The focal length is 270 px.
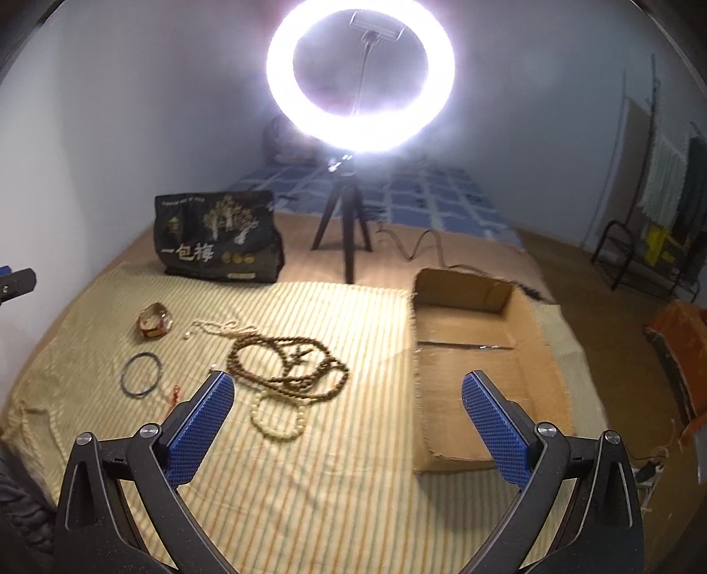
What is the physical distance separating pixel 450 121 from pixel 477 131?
0.174 m

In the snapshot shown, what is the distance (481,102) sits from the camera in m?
1.172

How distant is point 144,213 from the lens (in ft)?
1.798

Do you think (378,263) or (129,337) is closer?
(129,337)

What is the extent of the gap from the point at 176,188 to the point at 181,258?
42.0cm

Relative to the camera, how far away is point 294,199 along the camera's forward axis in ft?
2.451

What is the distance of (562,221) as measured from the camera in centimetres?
145.2

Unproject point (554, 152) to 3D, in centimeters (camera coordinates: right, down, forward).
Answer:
(133.2, -90.8, 119.9)

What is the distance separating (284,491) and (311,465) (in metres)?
0.039

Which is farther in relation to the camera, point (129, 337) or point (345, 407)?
point (129, 337)

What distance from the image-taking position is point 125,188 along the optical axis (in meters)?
0.459

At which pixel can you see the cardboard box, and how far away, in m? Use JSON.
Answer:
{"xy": [443, 397], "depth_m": 0.278}

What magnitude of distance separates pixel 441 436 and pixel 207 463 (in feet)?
0.786

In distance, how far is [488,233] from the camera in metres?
0.676

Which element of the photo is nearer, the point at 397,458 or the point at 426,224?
the point at 397,458

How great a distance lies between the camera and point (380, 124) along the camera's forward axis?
1.099 ft

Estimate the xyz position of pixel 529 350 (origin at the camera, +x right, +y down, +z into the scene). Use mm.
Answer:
(241, 75, 298)

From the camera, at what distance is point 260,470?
210mm

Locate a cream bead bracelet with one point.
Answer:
(277, 420)
